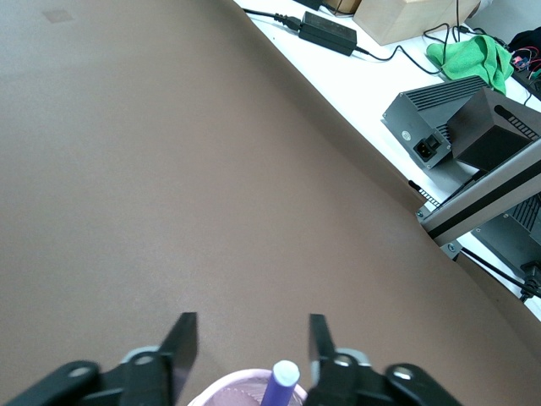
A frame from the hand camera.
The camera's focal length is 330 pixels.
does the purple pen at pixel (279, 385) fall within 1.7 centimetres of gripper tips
Nope.

